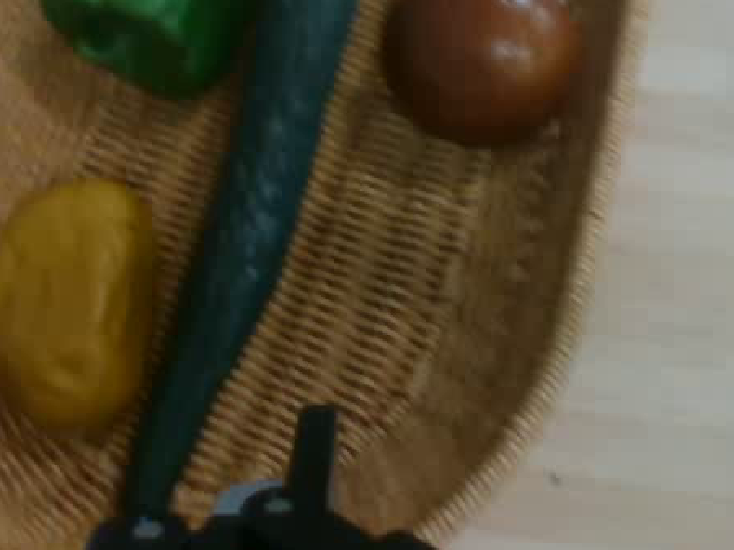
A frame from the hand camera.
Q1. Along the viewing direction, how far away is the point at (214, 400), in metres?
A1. Roughly 0.377 metres.

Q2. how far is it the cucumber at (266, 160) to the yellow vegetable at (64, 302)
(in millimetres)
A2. Approximately 91 millimetres.

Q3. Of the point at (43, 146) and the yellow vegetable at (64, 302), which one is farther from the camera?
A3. Farther: the point at (43, 146)

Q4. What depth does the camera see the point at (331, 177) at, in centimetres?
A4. It's 40.7 centimetres away.

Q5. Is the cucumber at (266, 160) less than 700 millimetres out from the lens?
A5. Yes.

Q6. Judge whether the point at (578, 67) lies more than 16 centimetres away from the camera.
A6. Yes.

